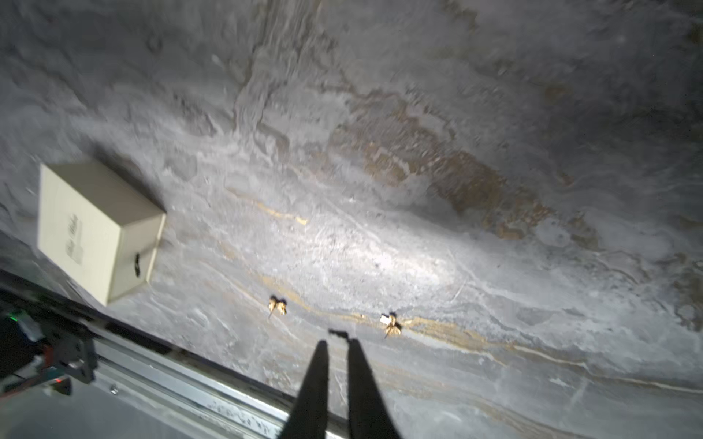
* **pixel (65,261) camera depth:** 20 centimeters
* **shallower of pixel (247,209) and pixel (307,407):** Pixel (307,407)
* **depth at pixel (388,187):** 15 centimeters
